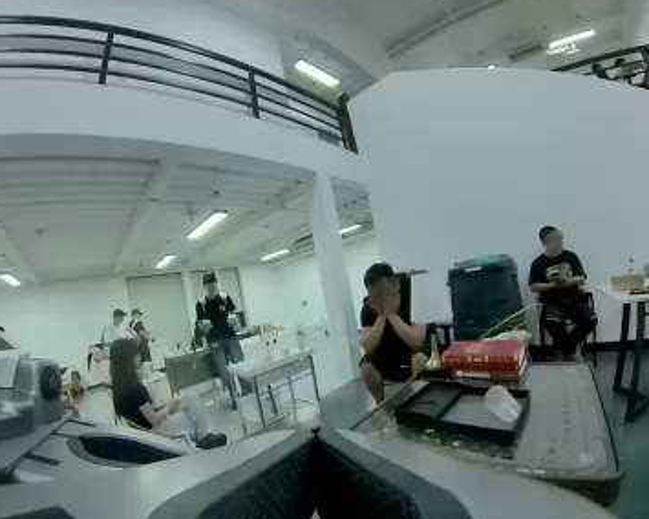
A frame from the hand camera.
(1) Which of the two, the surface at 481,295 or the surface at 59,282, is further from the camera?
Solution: the surface at 59,282
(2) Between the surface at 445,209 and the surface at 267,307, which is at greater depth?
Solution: the surface at 267,307
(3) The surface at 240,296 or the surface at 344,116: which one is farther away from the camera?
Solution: the surface at 240,296
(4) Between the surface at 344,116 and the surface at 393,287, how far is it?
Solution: 3.3 meters
